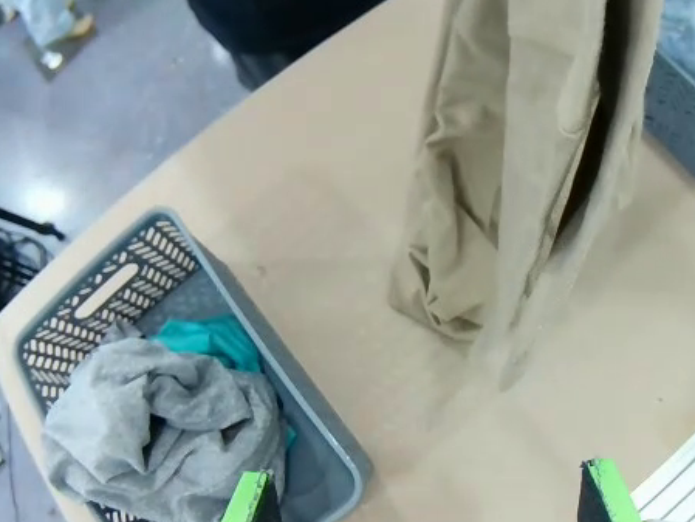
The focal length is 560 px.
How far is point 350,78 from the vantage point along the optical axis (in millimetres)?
603

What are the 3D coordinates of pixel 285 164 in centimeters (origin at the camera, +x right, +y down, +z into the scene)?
(-6.6, -10.1, 59.0)

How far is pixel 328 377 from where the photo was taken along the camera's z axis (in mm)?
530

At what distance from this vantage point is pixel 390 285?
541mm

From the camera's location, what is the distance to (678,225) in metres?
0.513

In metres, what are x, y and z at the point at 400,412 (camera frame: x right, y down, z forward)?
(0.048, 0.142, 0.512)

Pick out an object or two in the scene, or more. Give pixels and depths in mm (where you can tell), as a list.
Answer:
- counter [376,231]: 557 mm
- khaki column [530,138]

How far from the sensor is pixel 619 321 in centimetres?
50.0

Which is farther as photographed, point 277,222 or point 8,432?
point 8,432

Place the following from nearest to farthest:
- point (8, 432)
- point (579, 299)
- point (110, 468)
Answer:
point (110, 468), point (579, 299), point (8, 432)

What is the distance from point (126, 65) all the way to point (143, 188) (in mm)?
1256

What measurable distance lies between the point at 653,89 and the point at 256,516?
0.526 m

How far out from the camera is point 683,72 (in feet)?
1.341

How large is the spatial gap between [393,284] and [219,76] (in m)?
1.244

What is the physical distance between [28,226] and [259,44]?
1020mm

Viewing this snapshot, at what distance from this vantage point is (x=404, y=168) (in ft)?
1.864

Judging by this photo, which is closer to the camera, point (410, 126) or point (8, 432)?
point (410, 126)

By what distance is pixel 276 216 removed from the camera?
0.577 m
